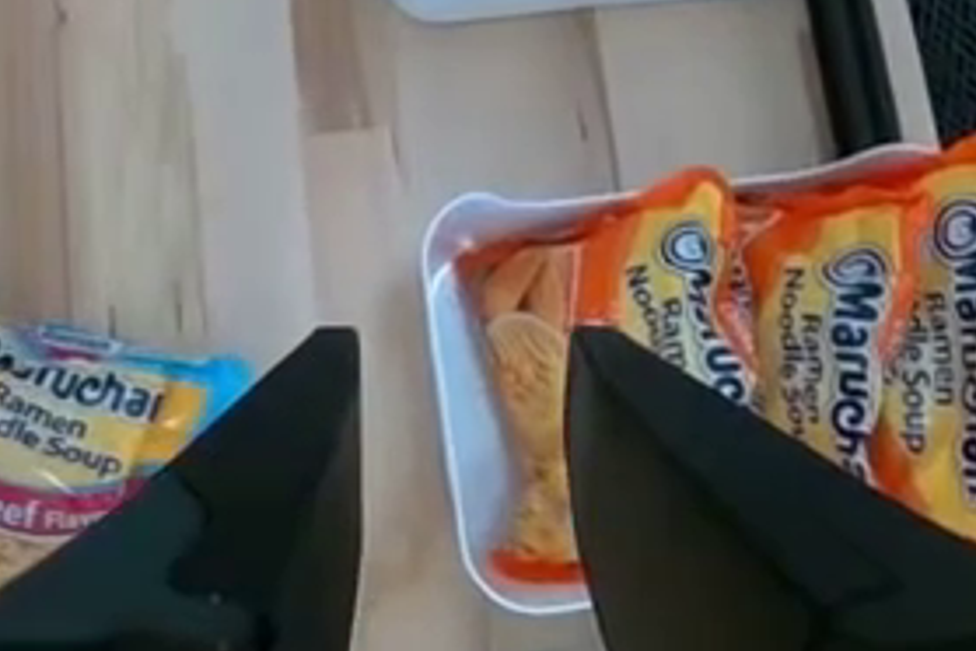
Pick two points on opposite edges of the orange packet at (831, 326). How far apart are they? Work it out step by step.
Actual size ≈ 4.5 cm
Edge pixels: (756, 314), (898, 337)
Size in the image = sqrt((898 - 756)^2 + (337 - 314)^2) = 144 px
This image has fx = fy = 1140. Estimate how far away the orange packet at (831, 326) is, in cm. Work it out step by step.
Distance from the camera = focal length * actual size / size in the image = 1140 * 4.5 / 144 = 35.6 cm
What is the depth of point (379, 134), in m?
0.477
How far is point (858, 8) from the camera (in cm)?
48.1
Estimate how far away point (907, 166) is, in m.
0.400
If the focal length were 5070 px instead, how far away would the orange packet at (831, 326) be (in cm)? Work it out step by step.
Distance from the camera = focal length * actual size / size in the image = 5070 * 4.5 / 144 = 158.4 cm
